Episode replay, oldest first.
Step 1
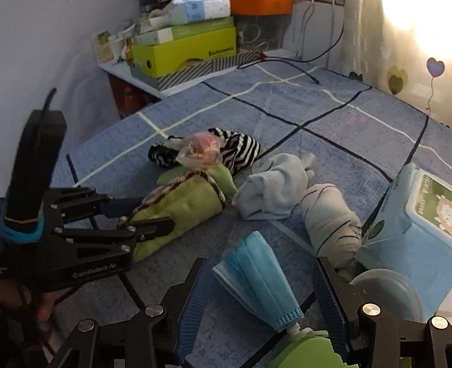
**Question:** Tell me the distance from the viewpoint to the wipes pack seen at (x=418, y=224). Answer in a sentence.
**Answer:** The wipes pack seen at (x=418, y=224) lies at roughly 14.4 cm from the camera.

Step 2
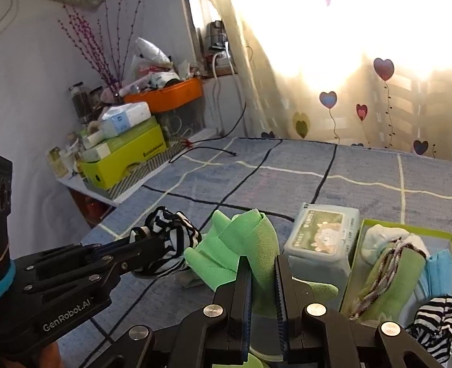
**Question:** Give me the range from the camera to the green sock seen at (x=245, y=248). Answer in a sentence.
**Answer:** The picture puts the green sock seen at (x=245, y=248) at a depth of 11.3 cm.

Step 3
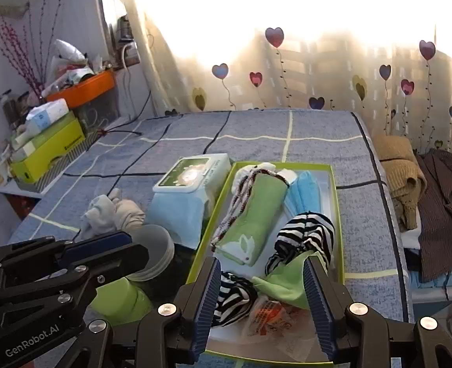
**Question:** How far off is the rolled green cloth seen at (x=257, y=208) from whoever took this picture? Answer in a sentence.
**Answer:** The range from the camera to the rolled green cloth seen at (x=257, y=208) is 27.2 cm.

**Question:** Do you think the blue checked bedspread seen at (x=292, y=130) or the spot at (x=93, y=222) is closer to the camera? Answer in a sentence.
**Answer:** From the camera's viewpoint, the closer of the blue checked bedspread seen at (x=292, y=130) and the spot at (x=93, y=222) is the spot at (x=93, y=222).

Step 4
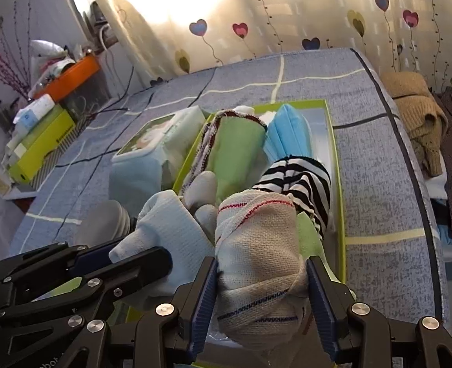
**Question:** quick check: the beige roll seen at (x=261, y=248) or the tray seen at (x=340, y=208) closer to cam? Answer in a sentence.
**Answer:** When the beige roll seen at (x=261, y=248) and the tray seen at (x=340, y=208) are compared by distance to the camera, the closer is the beige roll.

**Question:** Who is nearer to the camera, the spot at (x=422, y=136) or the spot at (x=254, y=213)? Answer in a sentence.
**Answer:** Of the spot at (x=422, y=136) and the spot at (x=254, y=213), the shallower in depth is the spot at (x=254, y=213).

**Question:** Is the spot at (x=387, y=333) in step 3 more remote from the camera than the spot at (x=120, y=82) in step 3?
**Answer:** No.

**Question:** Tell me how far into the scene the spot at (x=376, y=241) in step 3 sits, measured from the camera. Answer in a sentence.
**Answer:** The distance from the camera to the spot at (x=376, y=241) in step 3 comes out to 24.5 cm.

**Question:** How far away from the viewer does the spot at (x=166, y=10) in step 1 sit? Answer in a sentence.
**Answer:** The estimated depth of the spot at (x=166, y=10) in step 1 from the camera is 68.7 cm.

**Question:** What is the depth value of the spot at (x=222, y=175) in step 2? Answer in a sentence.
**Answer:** The picture puts the spot at (x=222, y=175) in step 2 at a depth of 57.4 cm.

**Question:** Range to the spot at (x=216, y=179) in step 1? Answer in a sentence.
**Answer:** The distance between the lens and the spot at (x=216, y=179) in step 1 is 25.3 cm.

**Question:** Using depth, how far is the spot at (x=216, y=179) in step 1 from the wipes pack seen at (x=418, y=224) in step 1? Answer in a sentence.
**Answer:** The actual distance between the spot at (x=216, y=179) in step 1 and the wipes pack seen at (x=418, y=224) in step 1 is close to 19.7 cm.

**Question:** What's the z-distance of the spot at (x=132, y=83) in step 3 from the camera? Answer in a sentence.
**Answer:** The depth of the spot at (x=132, y=83) in step 3 is 83.9 cm.

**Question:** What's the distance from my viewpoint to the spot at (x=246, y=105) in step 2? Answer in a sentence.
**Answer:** The scene depth at the spot at (x=246, y=105) in step 2 is 68.9 cm.

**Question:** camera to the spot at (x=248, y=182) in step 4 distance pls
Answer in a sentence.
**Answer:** The distance between the lens and the spot at (x=248, y=182) in step 4 is 21.6 cm.

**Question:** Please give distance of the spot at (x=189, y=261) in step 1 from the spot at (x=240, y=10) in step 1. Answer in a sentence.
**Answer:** The distance of the spot at (x=189, y=261) in step 1 from the spot at (x=240, y=10) in step 1 is about 66.5 cm.

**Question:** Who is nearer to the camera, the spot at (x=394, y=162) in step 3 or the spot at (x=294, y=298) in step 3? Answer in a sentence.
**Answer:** Of the spot at (x=294, y=298) in step 3 and the spot at (x=394, y=162) in step 3, the one nearer the lens is the spot at (x=294, y=298) in step 3.

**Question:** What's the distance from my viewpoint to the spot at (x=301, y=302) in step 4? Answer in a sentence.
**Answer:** The distance between the lens and the spot at (x=301, y=302) in step 4 is 9.9 cm.

